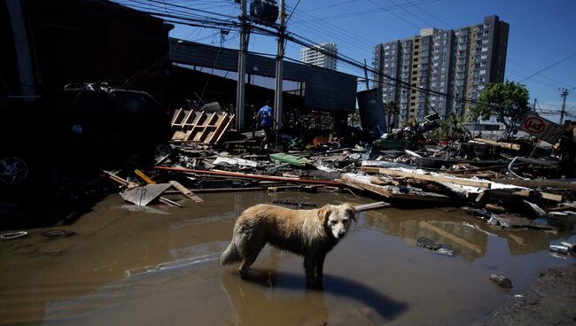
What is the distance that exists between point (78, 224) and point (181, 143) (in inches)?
420

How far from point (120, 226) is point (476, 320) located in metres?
5.43

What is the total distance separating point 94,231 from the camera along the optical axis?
229 inches

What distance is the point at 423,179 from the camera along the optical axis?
31.6 ft

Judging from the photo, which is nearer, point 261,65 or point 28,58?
point 28,58

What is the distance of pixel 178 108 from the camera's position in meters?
23.2

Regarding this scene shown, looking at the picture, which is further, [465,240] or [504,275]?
[465,240]

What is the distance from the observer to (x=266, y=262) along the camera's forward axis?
4.91 m

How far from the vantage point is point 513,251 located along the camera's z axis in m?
5.92

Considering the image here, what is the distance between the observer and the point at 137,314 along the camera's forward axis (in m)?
3.42

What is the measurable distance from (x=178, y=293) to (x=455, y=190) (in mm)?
7340

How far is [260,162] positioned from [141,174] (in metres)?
5.87

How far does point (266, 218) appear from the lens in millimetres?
4211

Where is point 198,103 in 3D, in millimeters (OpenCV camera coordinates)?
(-5237, -3517, 21219)

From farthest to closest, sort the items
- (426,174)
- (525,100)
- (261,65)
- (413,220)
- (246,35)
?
(525,100) → (261,65) → (246,35) → (426,174) → (413,220)

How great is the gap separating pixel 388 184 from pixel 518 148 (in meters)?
11.4

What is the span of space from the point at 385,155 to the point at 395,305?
13.0 m

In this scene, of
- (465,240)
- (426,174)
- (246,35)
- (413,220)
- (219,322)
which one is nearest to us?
(219,322)

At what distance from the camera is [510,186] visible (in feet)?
29.4

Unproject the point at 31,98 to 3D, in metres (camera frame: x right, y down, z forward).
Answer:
(-6.29, -1.57, 8.84)

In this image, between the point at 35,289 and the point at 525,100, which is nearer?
the point at 35,289

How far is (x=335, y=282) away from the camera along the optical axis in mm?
4414

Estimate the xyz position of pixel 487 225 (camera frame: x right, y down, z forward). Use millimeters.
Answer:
(4110, 1285, 7422)
